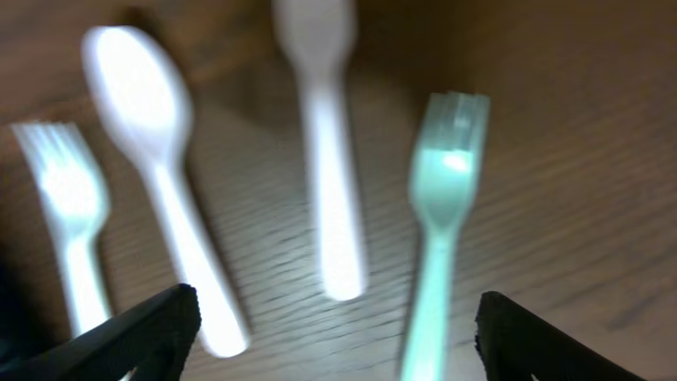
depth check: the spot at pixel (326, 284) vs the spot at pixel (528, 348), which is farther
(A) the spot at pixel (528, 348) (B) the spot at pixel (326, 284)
B
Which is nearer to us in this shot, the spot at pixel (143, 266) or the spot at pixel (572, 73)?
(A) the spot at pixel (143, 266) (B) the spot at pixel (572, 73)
B
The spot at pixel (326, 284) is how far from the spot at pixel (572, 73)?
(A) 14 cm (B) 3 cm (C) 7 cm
A
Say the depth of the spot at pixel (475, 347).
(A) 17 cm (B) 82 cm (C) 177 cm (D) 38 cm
A
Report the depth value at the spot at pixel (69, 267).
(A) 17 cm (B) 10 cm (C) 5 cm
A
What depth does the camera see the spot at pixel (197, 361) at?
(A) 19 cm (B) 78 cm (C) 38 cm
A
